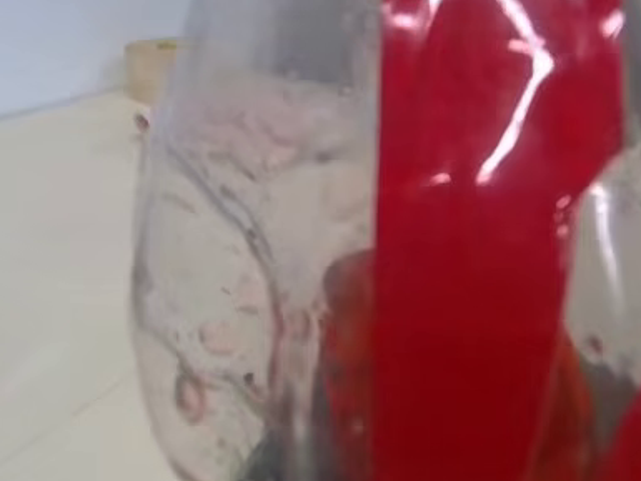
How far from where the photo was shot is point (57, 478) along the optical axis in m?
0.251

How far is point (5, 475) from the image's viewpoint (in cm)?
25.5

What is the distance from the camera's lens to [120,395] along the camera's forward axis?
294 millimetres

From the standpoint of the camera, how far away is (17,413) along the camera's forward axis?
0.285 meters

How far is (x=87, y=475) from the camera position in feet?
0.828

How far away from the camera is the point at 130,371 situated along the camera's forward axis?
0.307 meters

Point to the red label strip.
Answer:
(498,143)

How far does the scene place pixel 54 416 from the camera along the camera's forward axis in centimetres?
28.3
